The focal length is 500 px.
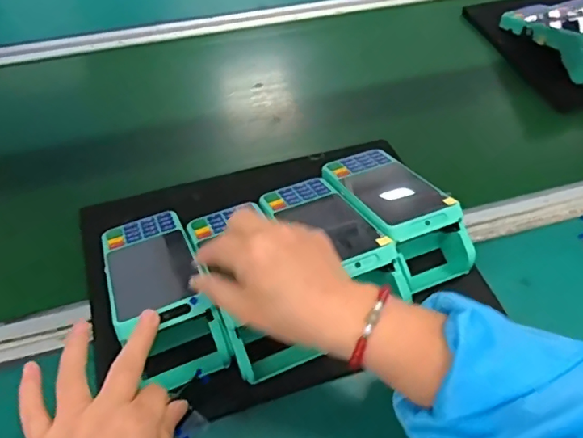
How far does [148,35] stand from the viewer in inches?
29.40

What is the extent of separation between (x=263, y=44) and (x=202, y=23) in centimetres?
9.6

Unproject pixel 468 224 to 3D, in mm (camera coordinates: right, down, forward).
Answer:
(188, 6, 535)

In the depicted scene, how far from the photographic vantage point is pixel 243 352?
0.383 metres

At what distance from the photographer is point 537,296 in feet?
1.547

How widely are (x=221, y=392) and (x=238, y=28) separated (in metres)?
0.570

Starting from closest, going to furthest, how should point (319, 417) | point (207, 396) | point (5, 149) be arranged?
point (207, 396) < point (319, 417) < point (5, 149)

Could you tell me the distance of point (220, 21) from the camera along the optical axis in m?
0.757

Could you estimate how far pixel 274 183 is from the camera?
526mm

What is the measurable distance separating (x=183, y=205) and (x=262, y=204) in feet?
0.299

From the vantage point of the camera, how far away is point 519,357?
0.291m

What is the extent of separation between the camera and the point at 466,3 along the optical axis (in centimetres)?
80.9

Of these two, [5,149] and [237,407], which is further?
[5,149]

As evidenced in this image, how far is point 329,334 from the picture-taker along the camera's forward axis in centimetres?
31.2

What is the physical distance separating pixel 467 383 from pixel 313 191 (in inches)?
10.44

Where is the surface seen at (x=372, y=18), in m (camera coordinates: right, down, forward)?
(0.128, -0.315, 0.792)

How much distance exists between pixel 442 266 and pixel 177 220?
255 mm

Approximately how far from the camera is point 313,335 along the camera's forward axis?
12.44 inches

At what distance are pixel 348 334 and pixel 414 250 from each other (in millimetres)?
193

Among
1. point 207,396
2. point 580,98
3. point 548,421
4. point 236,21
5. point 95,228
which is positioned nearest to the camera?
point 548,421

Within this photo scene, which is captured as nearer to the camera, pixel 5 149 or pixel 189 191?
pixel 189 191

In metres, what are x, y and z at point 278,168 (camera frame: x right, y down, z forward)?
(-0.015, -0.056, 0.561)

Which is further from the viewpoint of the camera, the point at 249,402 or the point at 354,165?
the point at 354,165
